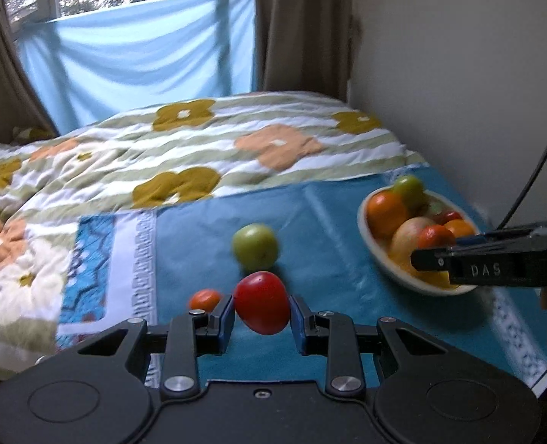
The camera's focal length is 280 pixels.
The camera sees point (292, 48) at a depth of 128.2 centimeters.
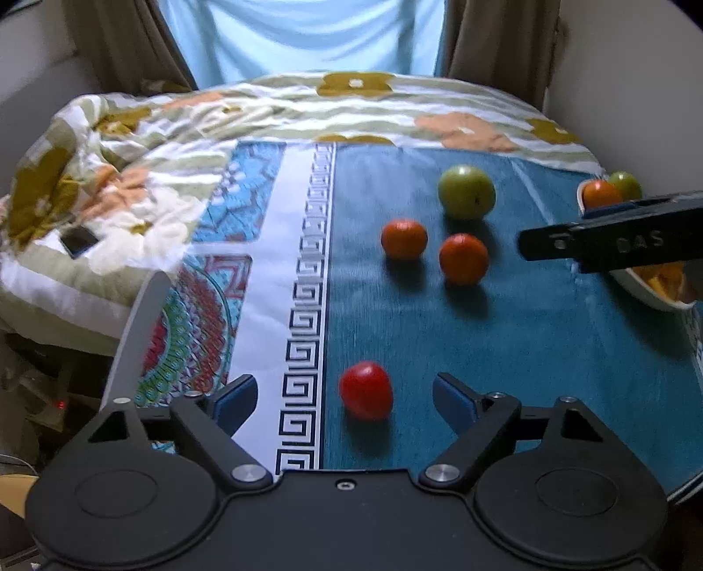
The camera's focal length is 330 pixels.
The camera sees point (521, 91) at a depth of 114.4 centimeters.
